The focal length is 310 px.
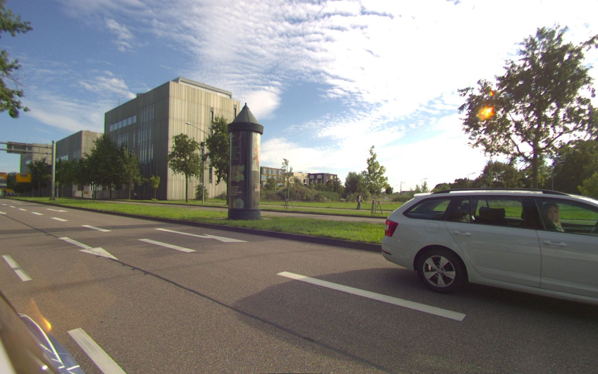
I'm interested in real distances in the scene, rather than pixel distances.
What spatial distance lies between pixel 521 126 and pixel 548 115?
1.84 metres

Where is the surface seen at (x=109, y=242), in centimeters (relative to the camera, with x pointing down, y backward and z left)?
(161, -904, 539)

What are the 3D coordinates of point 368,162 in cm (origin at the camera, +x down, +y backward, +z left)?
(-179, -2474, -594)

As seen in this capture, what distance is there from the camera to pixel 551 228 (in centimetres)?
365

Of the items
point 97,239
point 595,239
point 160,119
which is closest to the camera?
point 595,239

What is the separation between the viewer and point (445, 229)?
4.37 metres

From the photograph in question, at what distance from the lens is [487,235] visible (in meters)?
4.03

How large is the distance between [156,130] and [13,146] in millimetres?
32099

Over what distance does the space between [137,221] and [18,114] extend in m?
6.88

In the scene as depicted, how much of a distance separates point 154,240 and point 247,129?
654cm

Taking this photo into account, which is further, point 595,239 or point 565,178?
point 565,178

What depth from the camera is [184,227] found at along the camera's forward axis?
42.1 feet

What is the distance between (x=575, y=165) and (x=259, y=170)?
287 ft

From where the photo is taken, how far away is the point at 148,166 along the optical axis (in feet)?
222

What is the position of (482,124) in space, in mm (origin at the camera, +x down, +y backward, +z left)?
(-3967, -20582, -12493)

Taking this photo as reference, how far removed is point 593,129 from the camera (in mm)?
16165

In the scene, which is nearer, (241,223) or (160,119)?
(241,223)

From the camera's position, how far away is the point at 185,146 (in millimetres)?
42836

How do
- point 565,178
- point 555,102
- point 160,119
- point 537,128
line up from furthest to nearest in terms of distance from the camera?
point 565,178
point 160,119
point 537,128
point 555,102

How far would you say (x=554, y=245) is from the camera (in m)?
3.60

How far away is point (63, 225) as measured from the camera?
46.3ft

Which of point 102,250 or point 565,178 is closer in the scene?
point 102,250

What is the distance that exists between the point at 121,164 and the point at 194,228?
171 feet
